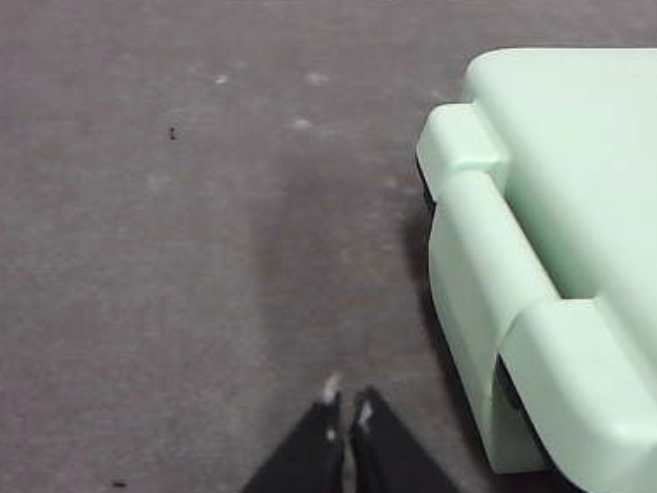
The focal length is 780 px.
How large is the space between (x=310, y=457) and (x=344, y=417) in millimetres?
22

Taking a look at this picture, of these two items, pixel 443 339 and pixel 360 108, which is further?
pixel 360 108

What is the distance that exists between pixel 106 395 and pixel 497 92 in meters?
0.18

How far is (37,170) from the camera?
1.347ft

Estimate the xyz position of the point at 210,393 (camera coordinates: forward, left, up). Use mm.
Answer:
(285, 43, -53)

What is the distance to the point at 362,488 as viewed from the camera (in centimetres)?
10.6

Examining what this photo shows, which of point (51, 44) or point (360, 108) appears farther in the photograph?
point (51, 44)

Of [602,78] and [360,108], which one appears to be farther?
[360,108]

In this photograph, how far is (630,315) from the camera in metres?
0.20

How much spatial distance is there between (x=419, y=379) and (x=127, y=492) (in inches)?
4.33

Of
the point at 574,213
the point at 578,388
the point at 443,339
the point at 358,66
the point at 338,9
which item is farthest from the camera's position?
the point at 338,9

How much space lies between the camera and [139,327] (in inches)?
12.32

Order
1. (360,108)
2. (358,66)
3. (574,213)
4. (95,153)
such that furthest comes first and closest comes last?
(358,66) > (360,108) > (95,153) > (574,213)

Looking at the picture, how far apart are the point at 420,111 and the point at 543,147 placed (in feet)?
0.75

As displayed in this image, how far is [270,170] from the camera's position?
1.378 ft

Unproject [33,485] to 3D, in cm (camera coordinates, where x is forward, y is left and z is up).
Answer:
(25.1, 9.2, -7.4)

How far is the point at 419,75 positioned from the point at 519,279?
335 mm

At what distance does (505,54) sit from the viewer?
0.33 m

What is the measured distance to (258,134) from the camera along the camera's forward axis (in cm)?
45.5

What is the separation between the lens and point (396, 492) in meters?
0.09

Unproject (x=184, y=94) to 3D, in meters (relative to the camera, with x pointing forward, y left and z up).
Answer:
(0.497, 0.091, 0.096)

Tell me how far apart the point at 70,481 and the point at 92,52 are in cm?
37.2

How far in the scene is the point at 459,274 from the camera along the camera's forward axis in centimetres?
25.6
